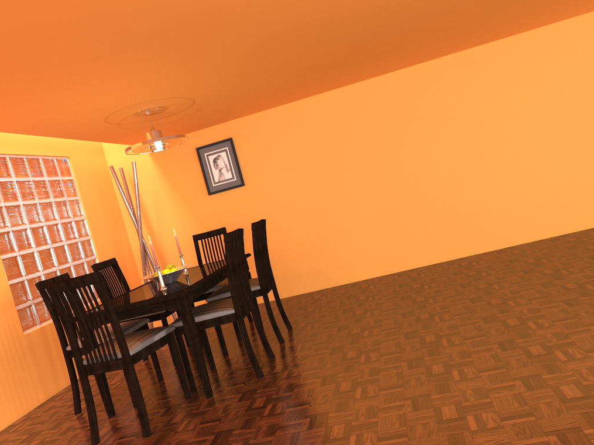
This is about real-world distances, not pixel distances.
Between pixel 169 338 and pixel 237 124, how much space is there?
2539 millimetres

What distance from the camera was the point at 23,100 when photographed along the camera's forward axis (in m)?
2.62

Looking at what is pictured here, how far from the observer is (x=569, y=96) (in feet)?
14.0

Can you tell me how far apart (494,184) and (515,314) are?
196cm

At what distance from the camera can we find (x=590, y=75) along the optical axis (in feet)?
13.9

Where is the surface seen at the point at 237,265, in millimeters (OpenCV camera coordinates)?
(-332, 240, 2914)

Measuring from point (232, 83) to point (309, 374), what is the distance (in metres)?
1.91

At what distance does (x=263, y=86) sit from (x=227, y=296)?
1.51 meters

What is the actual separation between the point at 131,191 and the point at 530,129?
11.9 feet

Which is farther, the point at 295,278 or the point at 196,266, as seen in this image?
the point at 295,278

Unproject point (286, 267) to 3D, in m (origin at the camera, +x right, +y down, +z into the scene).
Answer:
(-0.10, 0.42, 4.81)

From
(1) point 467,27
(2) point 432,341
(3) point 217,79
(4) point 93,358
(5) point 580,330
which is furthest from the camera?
(1) point 467,27

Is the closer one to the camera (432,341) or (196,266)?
(432,341)

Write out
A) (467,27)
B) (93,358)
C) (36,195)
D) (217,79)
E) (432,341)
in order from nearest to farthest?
1. (93,358)
2. (432,341)
3. (217,79)
4. (467,27)
5. (36,195)

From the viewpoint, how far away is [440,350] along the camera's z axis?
250 centimetres

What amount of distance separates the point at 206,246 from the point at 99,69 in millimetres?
1989

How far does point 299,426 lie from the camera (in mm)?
2086

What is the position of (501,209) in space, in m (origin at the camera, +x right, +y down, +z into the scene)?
(1.75, -0.11, 4.44)

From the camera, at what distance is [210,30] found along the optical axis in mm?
2326

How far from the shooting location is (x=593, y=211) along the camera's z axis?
14.2 feet

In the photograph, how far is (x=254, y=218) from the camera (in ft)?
15.8

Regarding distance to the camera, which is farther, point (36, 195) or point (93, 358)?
point (36, 195)

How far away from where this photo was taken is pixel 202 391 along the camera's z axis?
9.27ft
